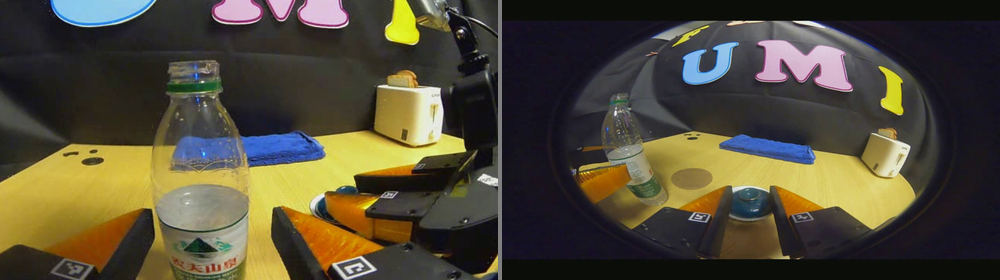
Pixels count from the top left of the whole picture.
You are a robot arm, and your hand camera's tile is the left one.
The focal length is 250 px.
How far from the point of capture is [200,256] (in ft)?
0.447

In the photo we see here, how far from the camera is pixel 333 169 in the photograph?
47.9 centimetres

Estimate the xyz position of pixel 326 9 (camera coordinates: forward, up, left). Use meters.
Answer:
(0.493, 0.336, -0.200)

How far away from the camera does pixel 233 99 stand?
554 mm

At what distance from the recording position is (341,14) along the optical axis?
1.664 feet

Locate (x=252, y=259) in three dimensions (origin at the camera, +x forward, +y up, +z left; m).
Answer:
(0.251, -0.155, -0.011)

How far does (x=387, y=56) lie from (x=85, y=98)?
32.13 inches

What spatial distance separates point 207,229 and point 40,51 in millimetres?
593

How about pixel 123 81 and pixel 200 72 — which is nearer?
pixel 200 72

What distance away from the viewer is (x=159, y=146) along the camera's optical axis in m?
0.132

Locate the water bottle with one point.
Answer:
[200, 194]

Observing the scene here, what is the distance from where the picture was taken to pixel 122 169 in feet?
1.502

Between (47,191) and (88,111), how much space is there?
254 mm

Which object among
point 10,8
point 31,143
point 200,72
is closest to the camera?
point 200,72

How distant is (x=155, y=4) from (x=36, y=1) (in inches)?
12.42

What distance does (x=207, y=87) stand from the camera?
5.03 inches

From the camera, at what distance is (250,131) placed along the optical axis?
613 mm

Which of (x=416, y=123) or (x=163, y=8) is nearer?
(x=163, y=8)
